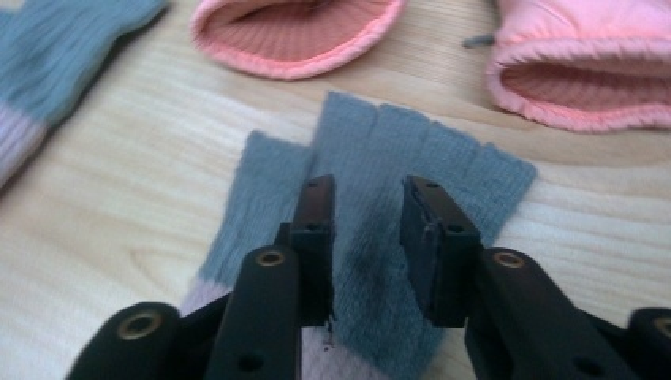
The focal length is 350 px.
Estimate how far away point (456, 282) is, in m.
0.072
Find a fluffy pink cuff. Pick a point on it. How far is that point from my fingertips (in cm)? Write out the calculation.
Where the fingertips would meet: pixel (362, 209), depth ≈ 11.2 cm
Fluffy pink cuff: pixel (285, 40), depth ≈ 15.7 cm
Ahead = object depth - fingertip depth = 15.7 - 11.2 = 4.5 cm
Right of the fingertips ≈ -3.1 cm
Down from the fingertips ≈ -7.5 cm
Distance = √(ahead² + right² + down²) = √(4.5² + (-3.1)² + (-7.5)²) = 9.3 cm
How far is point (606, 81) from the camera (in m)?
0.139
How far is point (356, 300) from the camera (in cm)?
10.5
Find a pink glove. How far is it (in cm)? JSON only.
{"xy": [553, 75], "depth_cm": 14.2}
